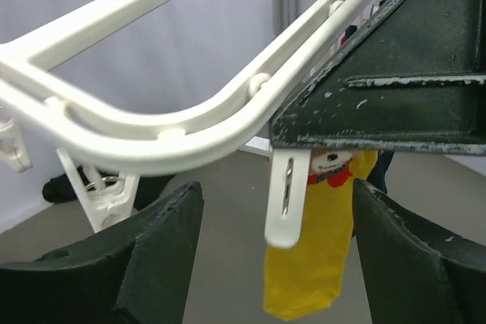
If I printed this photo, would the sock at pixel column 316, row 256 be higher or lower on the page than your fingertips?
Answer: The sock at pixel column 316, row 256 is lower in the photo.
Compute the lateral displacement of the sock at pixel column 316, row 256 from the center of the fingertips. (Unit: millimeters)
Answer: 37mm right, more or less.
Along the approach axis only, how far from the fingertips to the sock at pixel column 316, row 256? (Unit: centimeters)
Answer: I'd say 4.4cm.
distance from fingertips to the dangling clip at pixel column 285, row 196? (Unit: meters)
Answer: 0.007m away.
